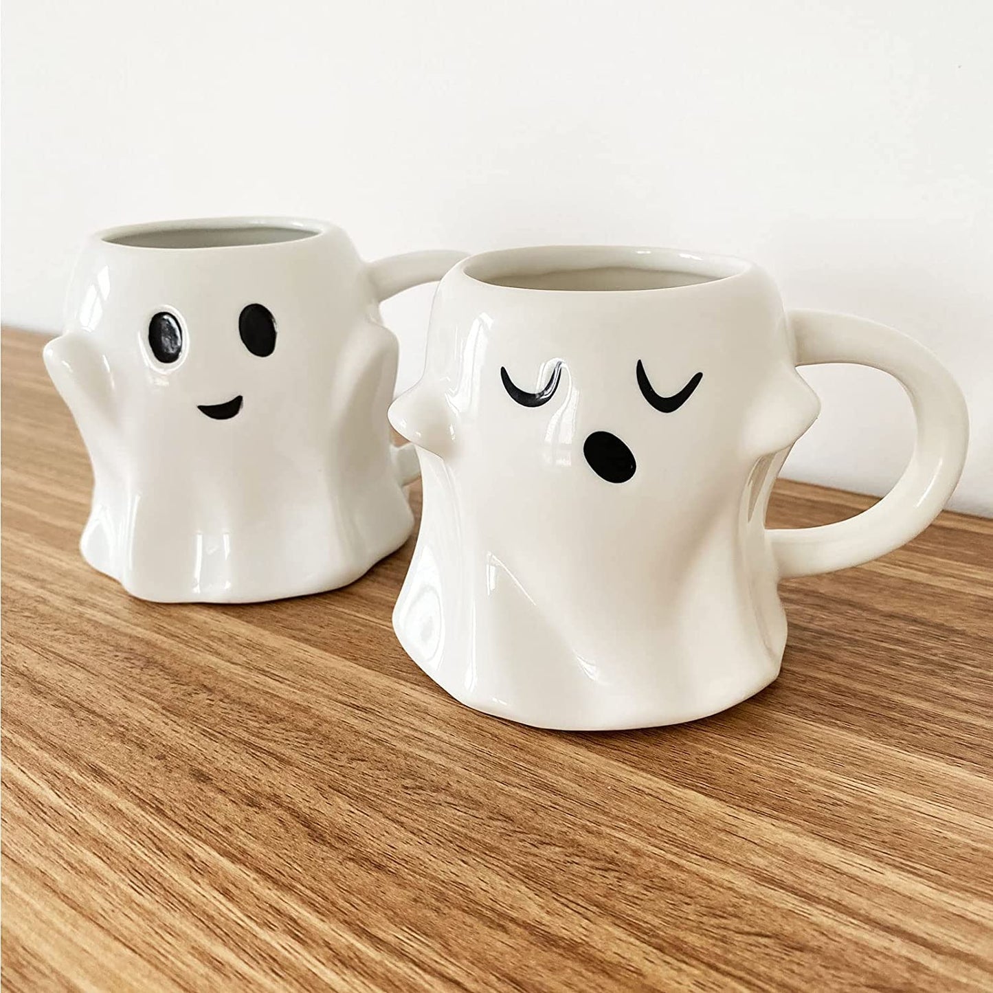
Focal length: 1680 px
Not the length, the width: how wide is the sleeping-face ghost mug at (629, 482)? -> Around 12.6 centimeters across.
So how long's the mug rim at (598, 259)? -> 7.3 centimeters, roughly.
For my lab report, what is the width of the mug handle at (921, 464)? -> I'd say 4.4 centimeters.
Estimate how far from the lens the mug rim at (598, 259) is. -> Roughly 41.4 centimeters from the viewpoint.
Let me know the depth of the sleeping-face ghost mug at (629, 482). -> The camera is 36.7 centimeters from the sleeping-face ghost mug at (629, 482).
